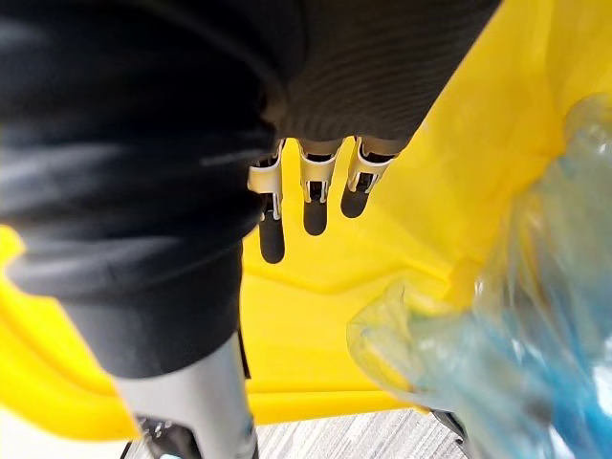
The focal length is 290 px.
**Of pixel (178,383) and pixel (461,101), which is a longer way from the camera?**
pixel (461,101)

**Of pixel (216,296) and pixel (107,147), which sits deeper in the scene?**
pixel (216,296)

**Distance from camera: which is greater, pixel (460,49) or pixel (42,116)?**
pixel (460,49)

**What's the depth to pixel (381,123) in millimetres? Leave out the unit.**
81

**Between pixel (461,101) and pixel (460,49), what's the distance in millimetres? Leave out the unit.**
195

**How far is it from pixel (178,383) over to pixel (216,296) in millimetres? Leave out the unit.**
21

